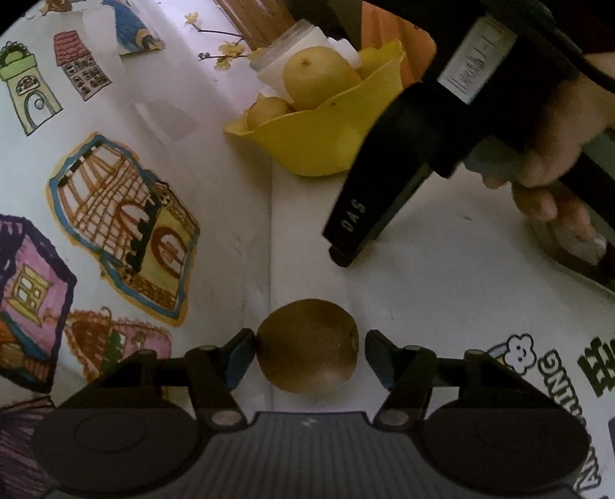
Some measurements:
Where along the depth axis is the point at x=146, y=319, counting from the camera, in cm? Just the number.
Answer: 11.4
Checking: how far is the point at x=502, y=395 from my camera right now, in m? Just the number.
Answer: 0.058
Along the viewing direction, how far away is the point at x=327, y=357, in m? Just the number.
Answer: 0.138
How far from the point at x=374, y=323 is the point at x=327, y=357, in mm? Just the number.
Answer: 52
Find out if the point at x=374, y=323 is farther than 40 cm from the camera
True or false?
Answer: False
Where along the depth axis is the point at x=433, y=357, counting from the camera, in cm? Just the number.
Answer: 9.4
